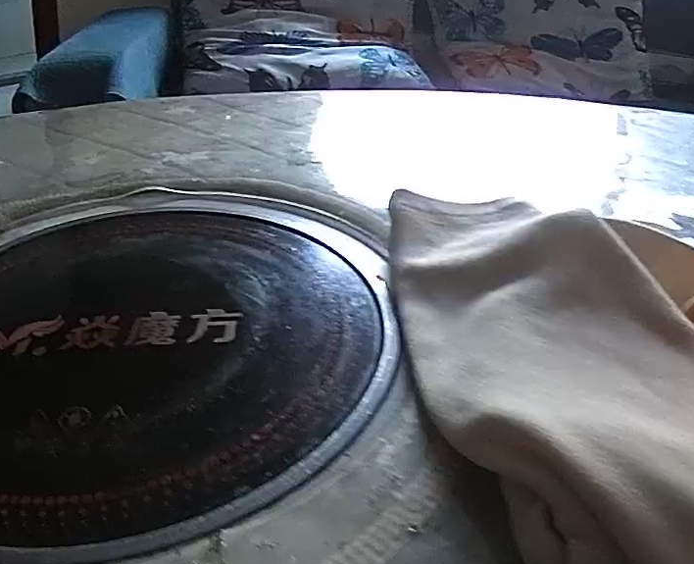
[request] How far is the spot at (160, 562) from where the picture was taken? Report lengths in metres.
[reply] Estimated at 0.178 m.
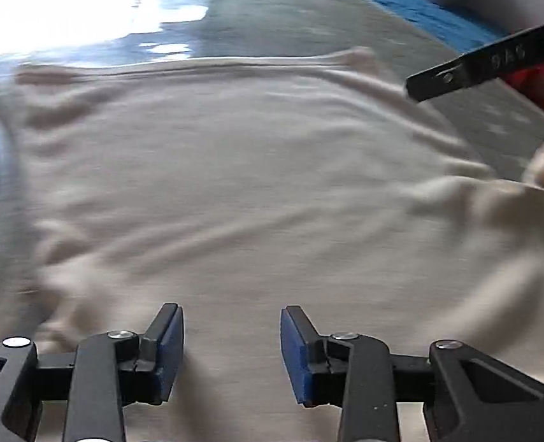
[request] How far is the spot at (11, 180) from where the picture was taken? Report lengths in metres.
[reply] Estimated at 0.200 m.
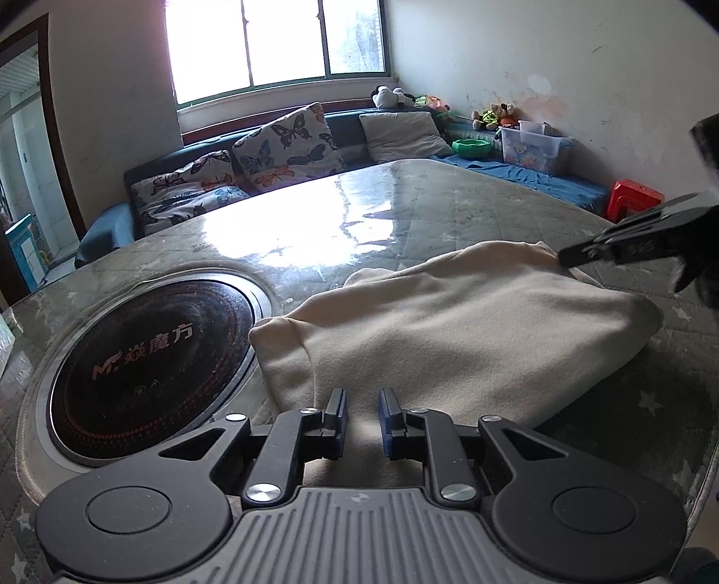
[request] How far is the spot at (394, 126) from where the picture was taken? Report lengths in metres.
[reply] Estimated at 1.953 m.
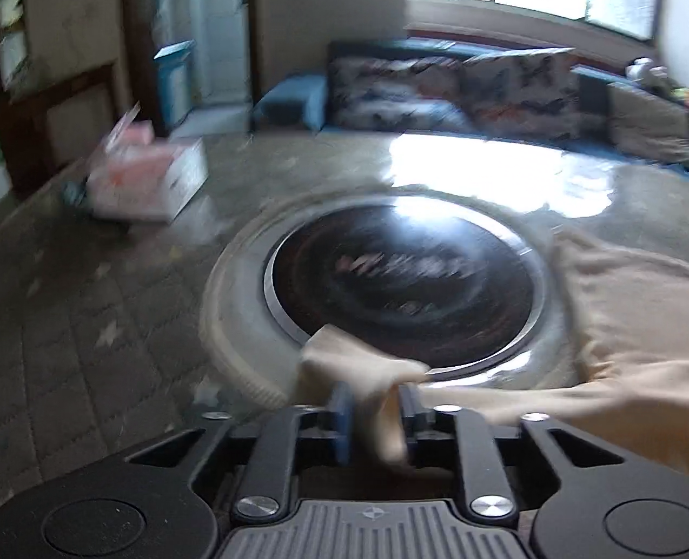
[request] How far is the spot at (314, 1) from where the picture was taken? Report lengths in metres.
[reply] Estimated at 1.667 m.
